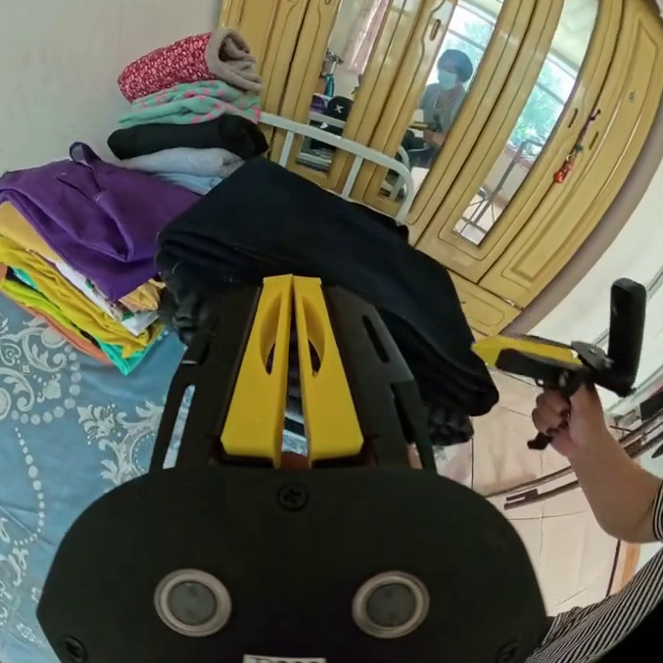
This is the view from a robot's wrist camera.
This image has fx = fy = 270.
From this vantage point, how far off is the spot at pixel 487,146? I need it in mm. The estimated depth of the spot at pixel 487,146 from the camera is 640 mm.
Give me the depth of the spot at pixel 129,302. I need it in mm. The distance between the lens and the spot at pixel 129,302 is 232 mm.
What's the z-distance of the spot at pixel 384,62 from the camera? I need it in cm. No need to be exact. Seen from the camera, the spot at pixel 384,62 lies at a depth of 51 cm.
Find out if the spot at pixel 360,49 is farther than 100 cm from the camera No
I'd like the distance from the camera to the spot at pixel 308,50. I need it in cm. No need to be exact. Measured from the camera, the spot at pixel 308,50 is 50 cm away.
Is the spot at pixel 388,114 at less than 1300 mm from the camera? Yes
